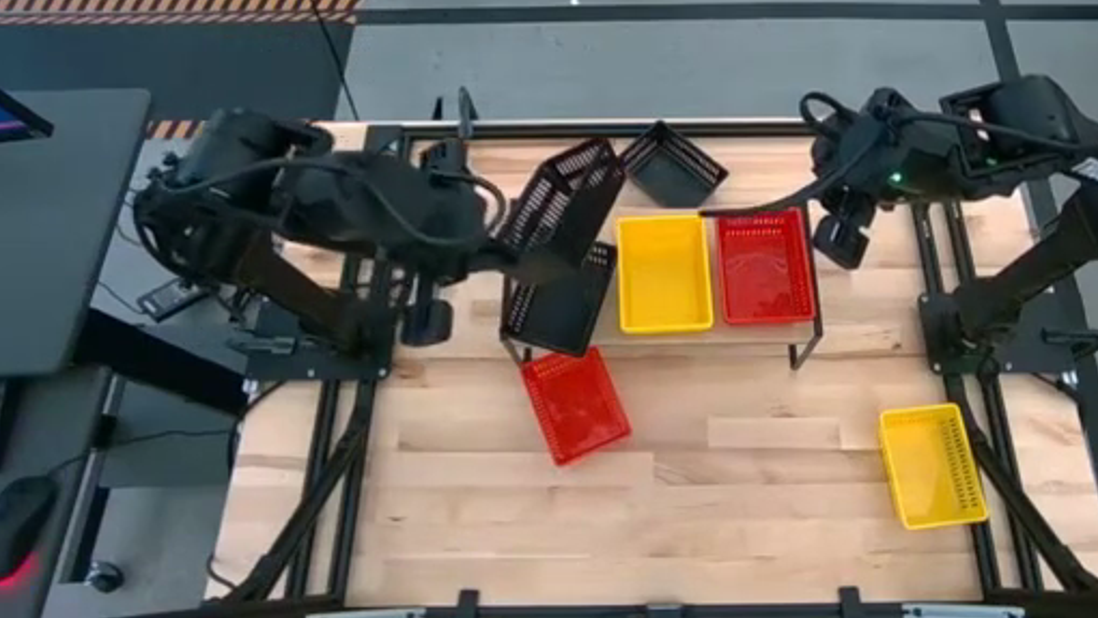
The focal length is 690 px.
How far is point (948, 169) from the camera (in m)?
0.537
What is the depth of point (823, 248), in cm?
63.4
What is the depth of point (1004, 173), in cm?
51.6
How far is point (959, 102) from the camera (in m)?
0.553
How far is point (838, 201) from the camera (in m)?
0.666
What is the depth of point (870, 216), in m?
0.671
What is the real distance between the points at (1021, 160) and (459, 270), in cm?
45.5
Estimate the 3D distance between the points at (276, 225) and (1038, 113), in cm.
55.0
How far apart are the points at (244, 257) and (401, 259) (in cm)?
24.5
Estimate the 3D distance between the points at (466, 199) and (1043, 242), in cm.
64.3
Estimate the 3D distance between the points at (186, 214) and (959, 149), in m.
0.626
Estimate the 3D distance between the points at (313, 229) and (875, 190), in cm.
47.5
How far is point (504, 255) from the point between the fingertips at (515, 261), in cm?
1.6
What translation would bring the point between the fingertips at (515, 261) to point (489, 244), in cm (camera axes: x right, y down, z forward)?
-1.7, -1.7, -3.2
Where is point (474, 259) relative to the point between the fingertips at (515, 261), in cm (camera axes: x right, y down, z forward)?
-2.5, -0.4, -5.5
